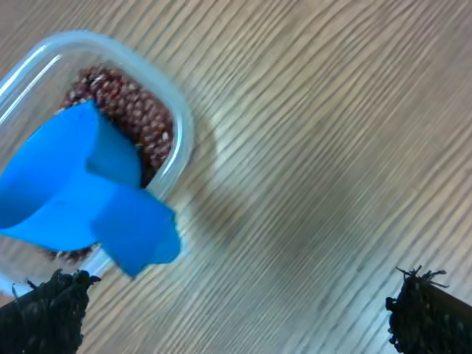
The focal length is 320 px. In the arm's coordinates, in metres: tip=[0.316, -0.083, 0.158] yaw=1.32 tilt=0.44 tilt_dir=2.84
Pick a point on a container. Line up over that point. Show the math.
Container: pixel (6, 260)
Spot straight below the gripper: (241, 219)
Offset right in the picture: about -0.148 m
Offset up in the picture: about -0.017 m
Picture right, in the arm's axes = (cos(yaw), sin(yaw)) = (cos(1.32), sin(1.32)) = (0.248, 0.969)
Picture up, in the arm's axes = (-sin(yaw), cos(yaw)) = (-0.969, 0.248)
Move = offset right * picture right + offset up * picture up = -0.148 * (0.248, 0.969) + (-0.017) * (-0.969, 0.248) = (-0.020, -0.148) m
Goal = tip + move = (0.316, -0.083) + (-0.020, -0.148) = (0.296, -0.231) m
Distance to move = sqrt((-0.020)^2 + (-0.148)^2) = 0.149 m
Lined up to begin with (within 0.02 m)? 0.149 >= 0.02, so no
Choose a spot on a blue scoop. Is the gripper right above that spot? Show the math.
Blue scoop: pixel (69, 202)
Spot straight below the gripper: (241, 219)
Offset right in the picture: about -0.083 m
Offset up in the picture: about 0.022 m
Picture right, in the arm's axes = (cos(yaw), sin(yaw)) = (cos(1.32), sin(1.32)) = (0.248, 0.969)
Picture up, in the arm's axes = (-sin(yaw), cos(yaw)) = (-0.969, 0.248)
Move = offset right * picture right + offset up * picture up = -0.083 * (0.248, 0.969) + 0.022 * (-0.969, 0.248) = (-0.042, -0.075) m
Goal = tip + move = (0.316, -0.083) + (-0.042, -0.075) = (0.274, -0.158) m
Distance to move = sqrt((-0.042)^2 + (-0.075)^2) = 0.086 m
Lined up (within 0.02 m)? 0.086 >= 0.02, so no
